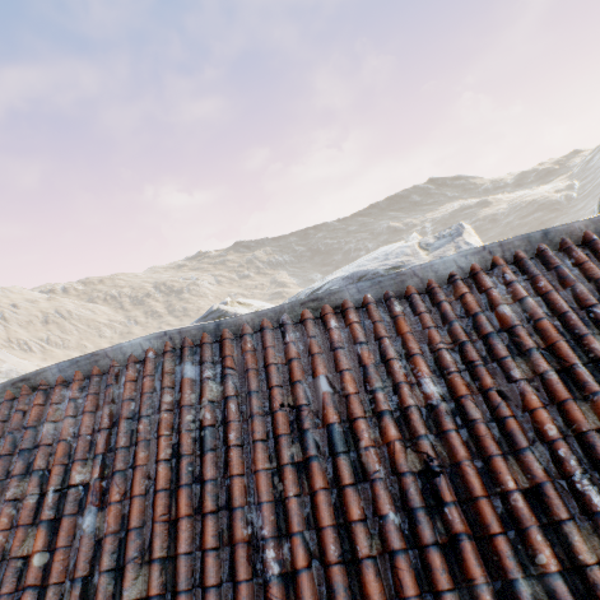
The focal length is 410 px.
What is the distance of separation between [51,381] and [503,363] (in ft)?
12.9

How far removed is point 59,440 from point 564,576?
11.8ft

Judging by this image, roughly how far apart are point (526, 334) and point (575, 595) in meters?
1.63

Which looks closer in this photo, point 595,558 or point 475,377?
point 595,558

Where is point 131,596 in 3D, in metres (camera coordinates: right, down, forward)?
(-1.05, 1.85, 2.35)

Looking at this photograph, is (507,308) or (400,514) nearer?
(400,514)

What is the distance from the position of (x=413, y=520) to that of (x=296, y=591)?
0.80m

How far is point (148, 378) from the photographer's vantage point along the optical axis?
11.4 feet

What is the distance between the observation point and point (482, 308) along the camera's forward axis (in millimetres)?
3354

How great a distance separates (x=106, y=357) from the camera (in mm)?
3734

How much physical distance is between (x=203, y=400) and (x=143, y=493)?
2.62ft

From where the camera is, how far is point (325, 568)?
2291 millimetres

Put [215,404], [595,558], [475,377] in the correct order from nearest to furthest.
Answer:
[595,558]
[475,377]
[215,404]

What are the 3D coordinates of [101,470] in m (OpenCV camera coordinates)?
(-1.55, 1.34, 2.99)

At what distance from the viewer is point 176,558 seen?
96.7 inches

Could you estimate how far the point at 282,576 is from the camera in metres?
2.31

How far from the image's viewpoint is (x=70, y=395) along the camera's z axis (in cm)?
354

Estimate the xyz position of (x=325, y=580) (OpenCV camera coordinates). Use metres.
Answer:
(0.14, 1.64, 2.26)

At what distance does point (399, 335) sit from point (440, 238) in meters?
19.7

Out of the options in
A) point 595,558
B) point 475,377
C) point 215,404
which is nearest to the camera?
point 595,558

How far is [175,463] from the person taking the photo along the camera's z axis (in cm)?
293

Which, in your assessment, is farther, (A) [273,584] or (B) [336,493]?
(B) [336,493]

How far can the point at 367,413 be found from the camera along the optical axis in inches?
116
